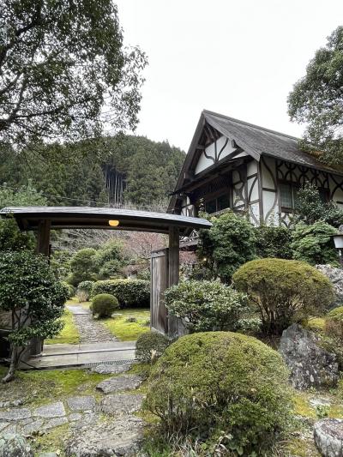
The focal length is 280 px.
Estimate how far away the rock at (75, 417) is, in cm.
301.8
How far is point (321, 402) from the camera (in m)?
3.480
